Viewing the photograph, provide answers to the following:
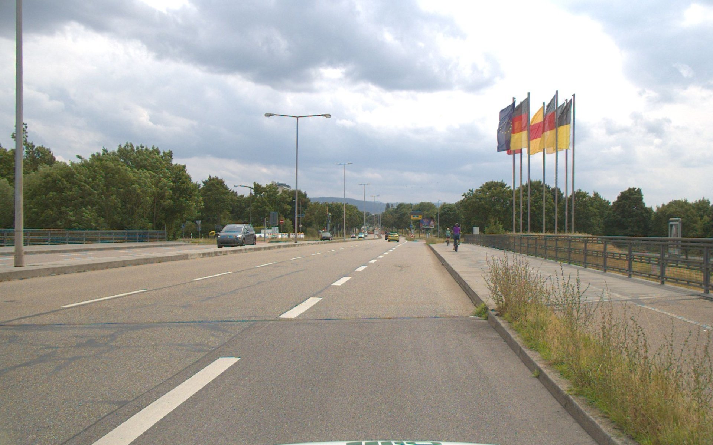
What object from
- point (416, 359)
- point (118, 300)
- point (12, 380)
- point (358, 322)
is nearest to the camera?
point (12, 380)

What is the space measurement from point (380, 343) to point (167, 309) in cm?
430

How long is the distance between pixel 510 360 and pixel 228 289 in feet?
27.7

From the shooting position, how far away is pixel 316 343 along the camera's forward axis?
25.6 ft

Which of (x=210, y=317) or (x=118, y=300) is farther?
(x=118, y=300)

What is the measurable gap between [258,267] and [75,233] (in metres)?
38.4

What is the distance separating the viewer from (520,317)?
8.68 meters

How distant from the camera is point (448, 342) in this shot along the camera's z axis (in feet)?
26.8

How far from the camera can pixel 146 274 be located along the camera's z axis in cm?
1732

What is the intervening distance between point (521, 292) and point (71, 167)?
5122cm

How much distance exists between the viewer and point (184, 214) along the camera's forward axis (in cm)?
6491

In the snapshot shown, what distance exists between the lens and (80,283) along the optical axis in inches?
555

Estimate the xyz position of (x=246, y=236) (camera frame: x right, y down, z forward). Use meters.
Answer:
(-8.12, 1.15, 41.88)

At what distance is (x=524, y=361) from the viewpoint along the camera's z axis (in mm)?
6936

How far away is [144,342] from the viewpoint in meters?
7.70

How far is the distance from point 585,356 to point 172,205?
60.6 meters

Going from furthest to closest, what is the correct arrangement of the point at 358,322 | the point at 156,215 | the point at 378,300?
the point at 156,215, the point at 378,300, the point at 358,322

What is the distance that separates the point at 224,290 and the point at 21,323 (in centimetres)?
535

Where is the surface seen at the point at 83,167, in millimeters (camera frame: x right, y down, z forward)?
(-24610, -4302, 52973)

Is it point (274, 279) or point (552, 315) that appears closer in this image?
point (552, 315)

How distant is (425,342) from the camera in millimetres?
8126

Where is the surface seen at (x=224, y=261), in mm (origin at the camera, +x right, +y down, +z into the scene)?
(-5534, 1651, 24065)
